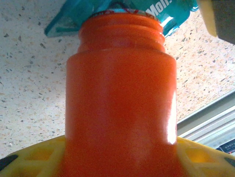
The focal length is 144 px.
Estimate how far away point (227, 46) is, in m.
0.139
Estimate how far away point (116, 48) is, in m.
0.054
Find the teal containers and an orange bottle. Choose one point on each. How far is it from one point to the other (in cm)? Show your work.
Teal containers: pixel (161, 14), depth ≈ 8.4 cm
Orange bottle: pixel (121, 96), depth ≈ 5.4 cm
Offset in the image plane ≈ 5.3 cm
Depth offset = 8.4 − 5.4 = 3.0 cm
Total distance = √(offset in the image plane² + depth offset²) = √(5.3² + 3.0²) = 6.1 cm
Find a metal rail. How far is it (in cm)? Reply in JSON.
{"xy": [209, 118], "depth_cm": 21.9}
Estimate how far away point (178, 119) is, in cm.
20.1
